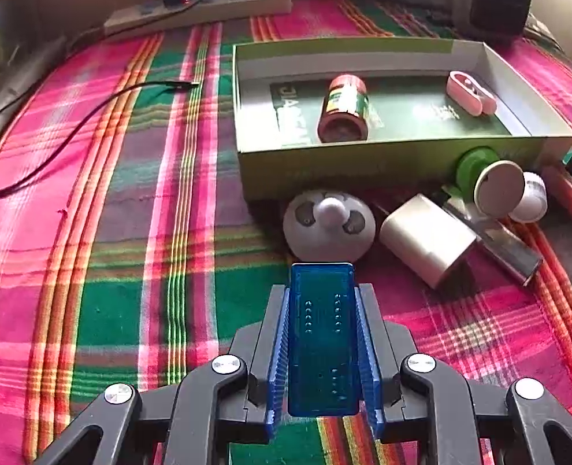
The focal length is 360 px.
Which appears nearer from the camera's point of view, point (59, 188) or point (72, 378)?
point (72, 378)

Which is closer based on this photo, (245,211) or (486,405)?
(486,405)

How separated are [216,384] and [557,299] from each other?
7.28 inches

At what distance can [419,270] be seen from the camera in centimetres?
16.5

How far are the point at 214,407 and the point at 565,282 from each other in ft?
0.659

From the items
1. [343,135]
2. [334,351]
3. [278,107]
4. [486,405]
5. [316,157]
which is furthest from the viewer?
[278,107]

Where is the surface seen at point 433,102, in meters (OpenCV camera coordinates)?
(0.121, -0.107, 0.264)

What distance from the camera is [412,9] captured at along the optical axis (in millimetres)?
441

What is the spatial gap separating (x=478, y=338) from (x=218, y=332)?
0.404ft

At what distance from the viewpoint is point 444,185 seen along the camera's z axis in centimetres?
19.8

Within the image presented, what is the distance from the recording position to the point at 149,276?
17.7 centimetres

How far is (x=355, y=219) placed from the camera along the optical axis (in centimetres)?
17.2

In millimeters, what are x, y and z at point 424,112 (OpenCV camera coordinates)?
(109, -94, 256)

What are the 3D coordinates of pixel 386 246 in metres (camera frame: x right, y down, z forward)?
(0.051, 0.007, 0.178)

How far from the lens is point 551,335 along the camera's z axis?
143 millimetres

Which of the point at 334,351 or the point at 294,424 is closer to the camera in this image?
the point at 334,351

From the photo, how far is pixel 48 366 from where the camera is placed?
14.4cm

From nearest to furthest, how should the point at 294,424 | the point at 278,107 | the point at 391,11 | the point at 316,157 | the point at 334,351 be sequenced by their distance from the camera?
the point at 334,351, the point at 294,424, the point at 316,157, the point at 278,107, the point at 391,11

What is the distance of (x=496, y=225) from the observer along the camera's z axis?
0.177 metres

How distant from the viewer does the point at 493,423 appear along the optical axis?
2.38 inches

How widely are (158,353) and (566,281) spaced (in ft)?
0.738

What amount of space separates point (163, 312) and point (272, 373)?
10.4 centimetres

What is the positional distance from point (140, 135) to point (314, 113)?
0.134m
